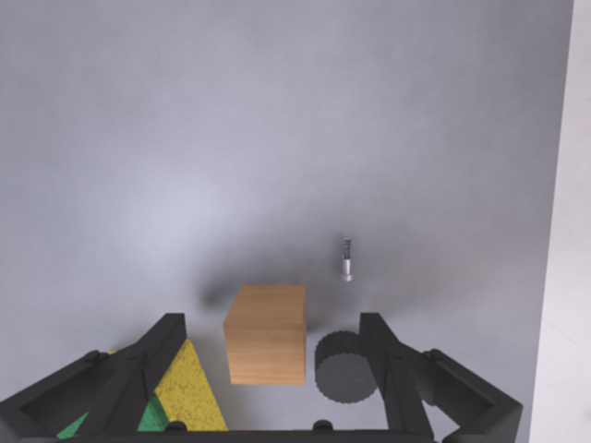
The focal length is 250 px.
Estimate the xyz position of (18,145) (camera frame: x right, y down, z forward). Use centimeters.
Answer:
(-13.3, -3.7, 12.2)

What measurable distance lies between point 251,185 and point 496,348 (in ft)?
0.510

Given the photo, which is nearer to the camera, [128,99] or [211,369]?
[128,99]

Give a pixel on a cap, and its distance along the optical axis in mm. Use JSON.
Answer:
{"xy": [343, 368], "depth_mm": 127}

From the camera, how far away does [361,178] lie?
11.7 cm

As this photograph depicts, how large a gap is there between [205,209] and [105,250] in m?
0.061

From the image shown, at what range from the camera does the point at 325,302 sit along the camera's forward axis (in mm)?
135

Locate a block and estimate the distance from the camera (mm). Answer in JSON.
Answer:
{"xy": [267, 335], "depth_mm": 106}

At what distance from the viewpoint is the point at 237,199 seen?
0.123m

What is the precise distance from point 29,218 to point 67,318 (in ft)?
0.202

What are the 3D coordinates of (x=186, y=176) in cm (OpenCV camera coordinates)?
(-5.2, -2.1, 12.1)

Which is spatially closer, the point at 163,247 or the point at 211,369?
the point at 163,247

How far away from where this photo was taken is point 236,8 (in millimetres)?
101

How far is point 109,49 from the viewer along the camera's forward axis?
108 millimetres

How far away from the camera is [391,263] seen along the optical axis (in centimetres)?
12.7

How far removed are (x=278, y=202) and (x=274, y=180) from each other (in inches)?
0.42

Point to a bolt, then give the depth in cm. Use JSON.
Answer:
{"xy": [346, 259], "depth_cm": 12.3}

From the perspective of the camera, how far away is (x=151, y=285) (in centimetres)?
13.9

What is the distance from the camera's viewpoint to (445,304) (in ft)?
0.431
